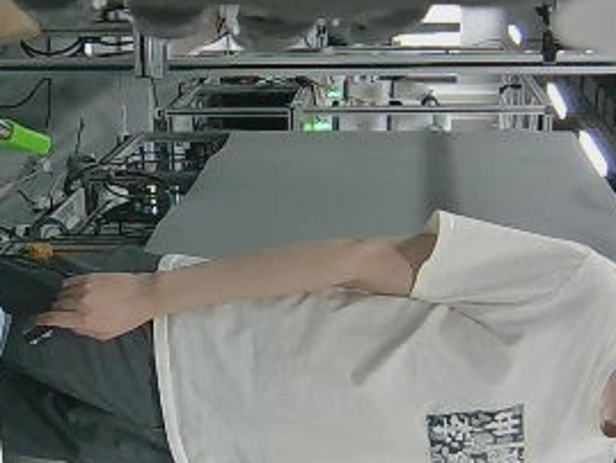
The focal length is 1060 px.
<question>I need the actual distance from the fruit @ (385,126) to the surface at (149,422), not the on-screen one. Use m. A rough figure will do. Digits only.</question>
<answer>not in view</answer>
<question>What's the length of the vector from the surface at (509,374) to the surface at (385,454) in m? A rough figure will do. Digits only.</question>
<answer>0.2</answer>
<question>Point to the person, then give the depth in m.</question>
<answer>(395,361), 1.3 m</answer>
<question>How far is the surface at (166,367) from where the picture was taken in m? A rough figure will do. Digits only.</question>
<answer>1.3</answer>
